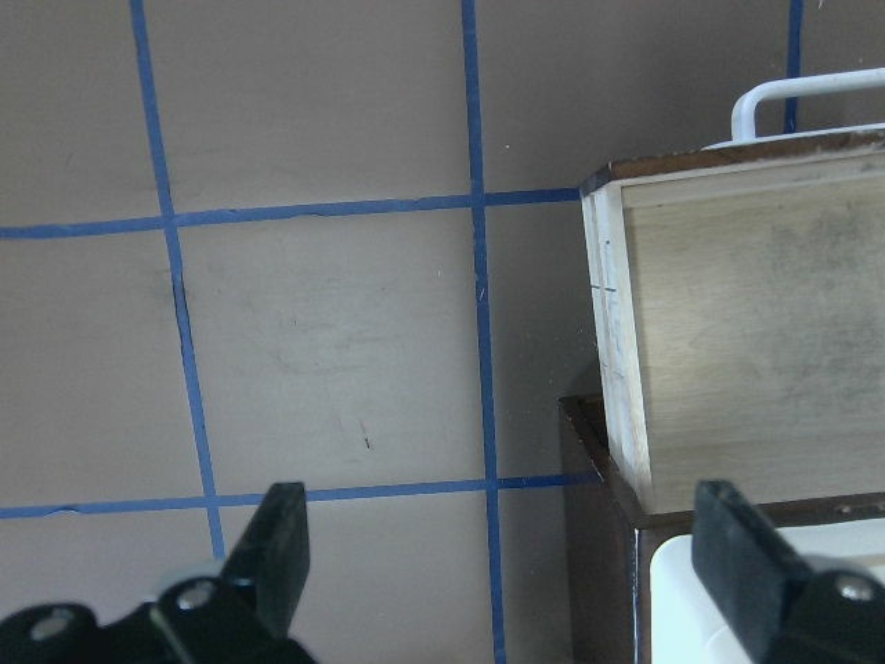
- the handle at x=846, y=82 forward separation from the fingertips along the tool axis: 227 millimeters.
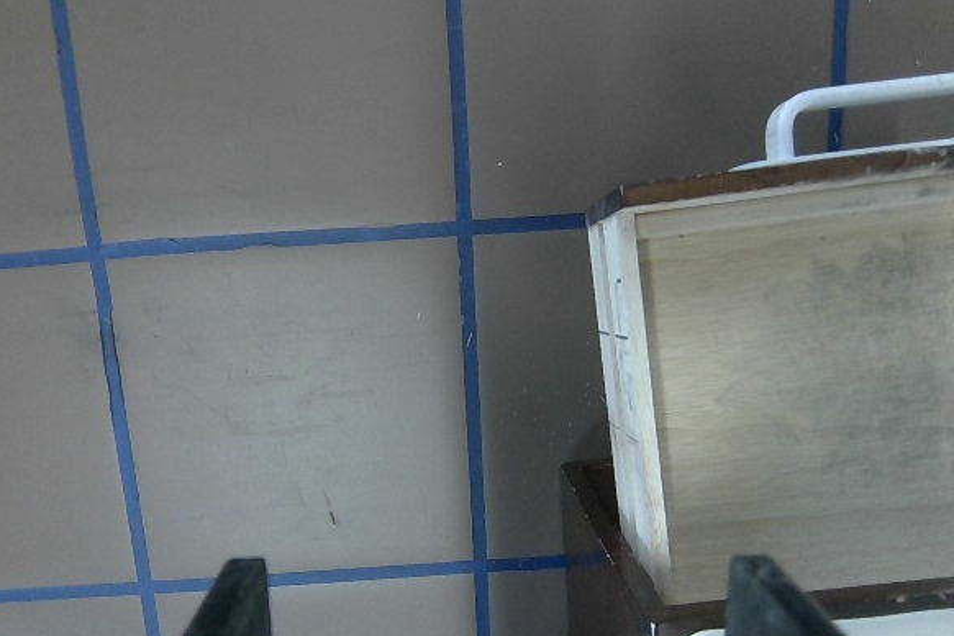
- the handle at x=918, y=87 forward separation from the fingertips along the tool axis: 227 millimeters.
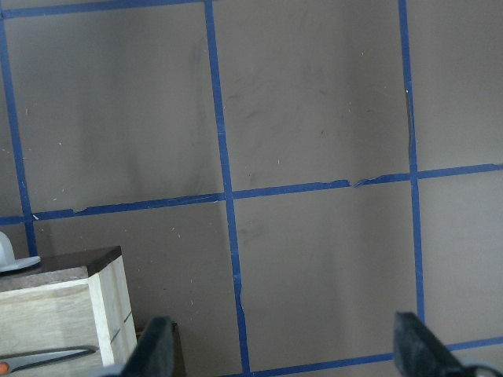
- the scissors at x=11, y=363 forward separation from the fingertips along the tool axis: 157 millimeters.
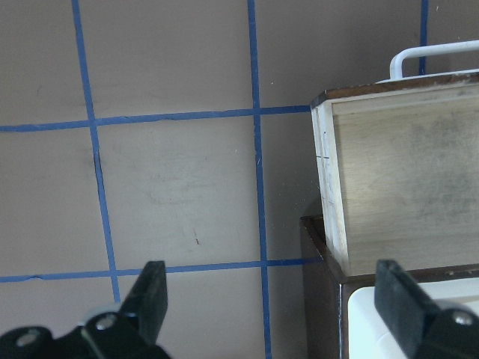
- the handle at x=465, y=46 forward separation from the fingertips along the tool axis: 241 millimeters.
